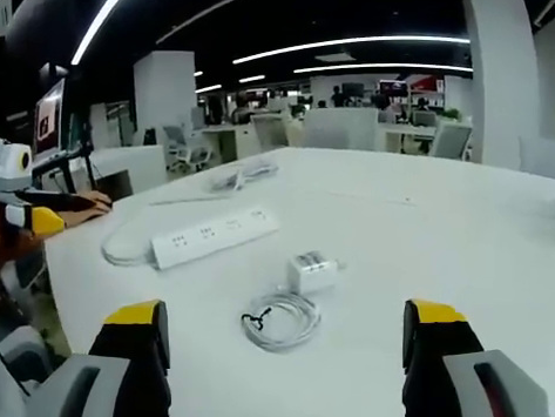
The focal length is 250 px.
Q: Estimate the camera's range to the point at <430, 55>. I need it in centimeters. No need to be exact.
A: 391cm
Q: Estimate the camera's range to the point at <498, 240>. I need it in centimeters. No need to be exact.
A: 30cm
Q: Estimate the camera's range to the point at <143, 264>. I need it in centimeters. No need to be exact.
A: 34cm
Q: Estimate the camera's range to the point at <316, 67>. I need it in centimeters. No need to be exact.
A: 493cm
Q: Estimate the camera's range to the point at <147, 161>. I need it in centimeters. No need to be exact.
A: 207cm
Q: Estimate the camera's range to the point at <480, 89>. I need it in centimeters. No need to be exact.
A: 177cm
